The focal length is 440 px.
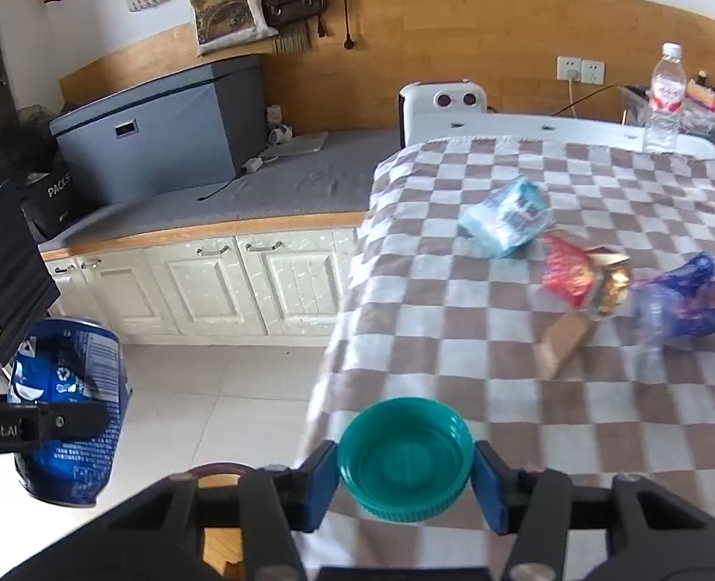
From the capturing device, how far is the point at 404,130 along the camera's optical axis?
1.097 meters

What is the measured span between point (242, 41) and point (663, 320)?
147.0cm

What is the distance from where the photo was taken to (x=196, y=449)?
1156mm

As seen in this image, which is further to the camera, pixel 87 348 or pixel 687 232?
pixel 687 232

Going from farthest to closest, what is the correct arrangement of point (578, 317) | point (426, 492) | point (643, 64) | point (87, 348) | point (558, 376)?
point (643, 64) > point (578, 317) > point (558, 376) > point (87, 348) > point (426, 492)

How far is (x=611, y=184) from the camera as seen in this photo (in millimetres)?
530

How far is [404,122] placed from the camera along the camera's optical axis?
3.527ft

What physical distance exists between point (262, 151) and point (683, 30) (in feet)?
5.049

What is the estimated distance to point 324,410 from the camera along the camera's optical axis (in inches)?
12.01

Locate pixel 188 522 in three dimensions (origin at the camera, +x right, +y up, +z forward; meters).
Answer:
(-0.034, -0.043, 0.071)

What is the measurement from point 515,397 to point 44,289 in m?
1.507

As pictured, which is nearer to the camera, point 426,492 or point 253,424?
point 426,492

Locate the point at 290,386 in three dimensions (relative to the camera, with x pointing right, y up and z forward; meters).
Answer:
(-0.207, -0.287, 1.299)

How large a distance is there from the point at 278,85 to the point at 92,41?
0.907 meters

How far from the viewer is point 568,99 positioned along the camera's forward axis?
1.264 m

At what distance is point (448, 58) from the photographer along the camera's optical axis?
4.196ft

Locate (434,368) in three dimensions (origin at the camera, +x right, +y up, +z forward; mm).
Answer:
(57, -58, 318)

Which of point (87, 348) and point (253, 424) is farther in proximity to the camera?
point (253, 424)

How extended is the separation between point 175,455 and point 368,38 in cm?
142.9

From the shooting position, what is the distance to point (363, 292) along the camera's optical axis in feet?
1.335

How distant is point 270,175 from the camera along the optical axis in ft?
4.104

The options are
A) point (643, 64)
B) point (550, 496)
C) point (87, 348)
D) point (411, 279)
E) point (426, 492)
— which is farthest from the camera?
point (643, 64)

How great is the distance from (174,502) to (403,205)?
0.484 meters
